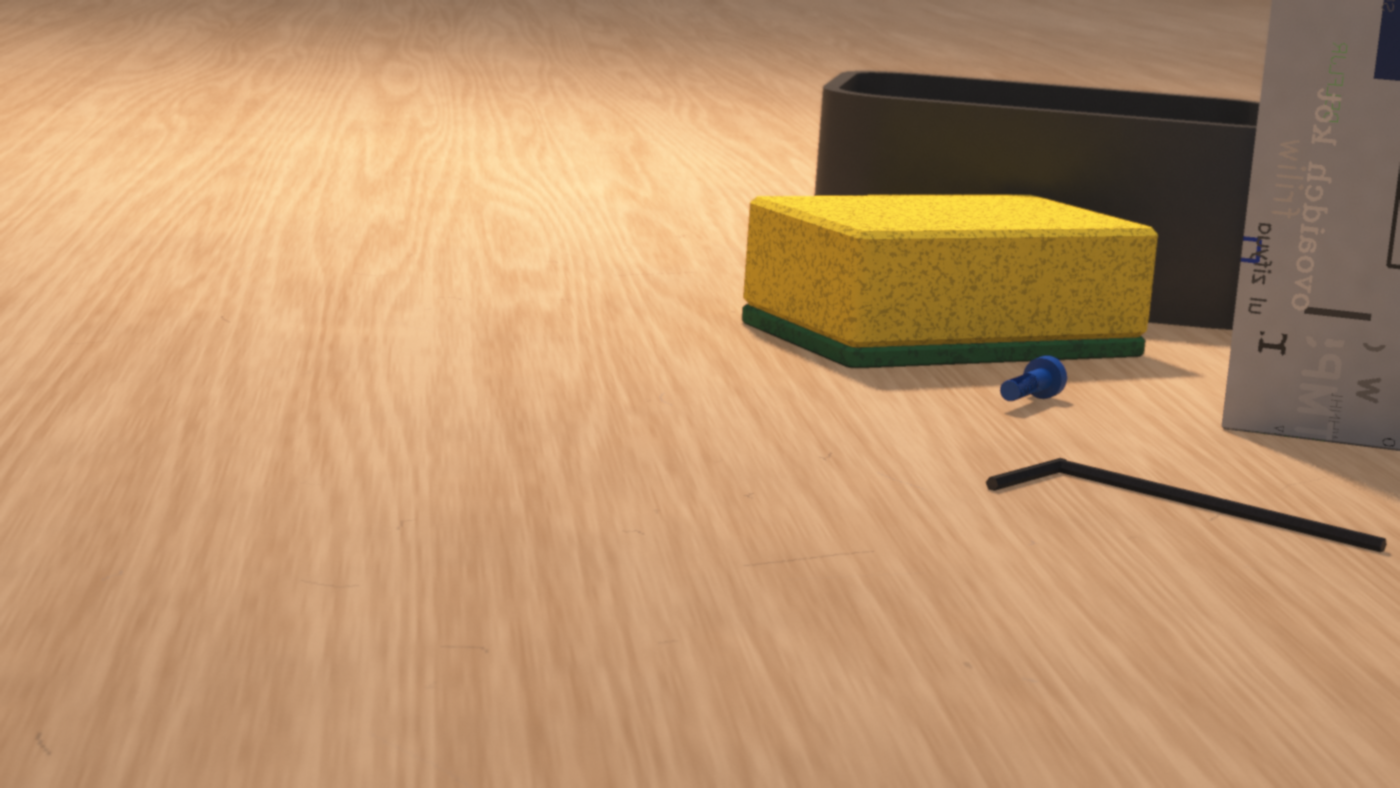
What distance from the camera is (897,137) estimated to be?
0.77m

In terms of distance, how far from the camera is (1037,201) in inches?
29.35

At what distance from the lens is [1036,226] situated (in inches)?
27.16

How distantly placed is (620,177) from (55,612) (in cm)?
64.2

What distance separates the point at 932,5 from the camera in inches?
105.91

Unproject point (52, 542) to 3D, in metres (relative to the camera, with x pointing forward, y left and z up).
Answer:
(0.454, 0.125, -0.029)

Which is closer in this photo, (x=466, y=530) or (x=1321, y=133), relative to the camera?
(x=466, y=530)

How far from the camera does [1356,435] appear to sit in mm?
611

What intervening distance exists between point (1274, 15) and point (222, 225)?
1.308 feet

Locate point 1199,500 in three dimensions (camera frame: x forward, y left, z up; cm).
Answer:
(53.8, -11.4, -2.4)

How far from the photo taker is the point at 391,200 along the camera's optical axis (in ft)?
3.03

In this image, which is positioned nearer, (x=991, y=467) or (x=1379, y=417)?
(x=991, y=467)

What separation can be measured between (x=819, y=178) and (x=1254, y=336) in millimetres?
215

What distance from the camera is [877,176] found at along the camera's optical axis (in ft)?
2.54

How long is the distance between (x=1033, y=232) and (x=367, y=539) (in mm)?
279

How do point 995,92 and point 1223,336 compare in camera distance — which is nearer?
point 1223,336

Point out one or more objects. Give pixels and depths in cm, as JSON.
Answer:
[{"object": "sponge", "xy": [946, 279], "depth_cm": 67.2}, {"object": "bolt", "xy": [1036, 380], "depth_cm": 63.2}]

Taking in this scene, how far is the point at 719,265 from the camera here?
2.704 feet
